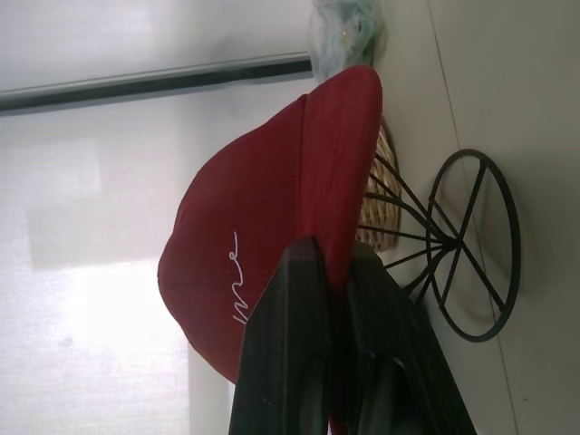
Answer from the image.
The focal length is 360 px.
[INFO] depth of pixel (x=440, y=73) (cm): 31.1
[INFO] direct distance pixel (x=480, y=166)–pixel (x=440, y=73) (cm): 11.6
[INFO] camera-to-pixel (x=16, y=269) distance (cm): 84.5
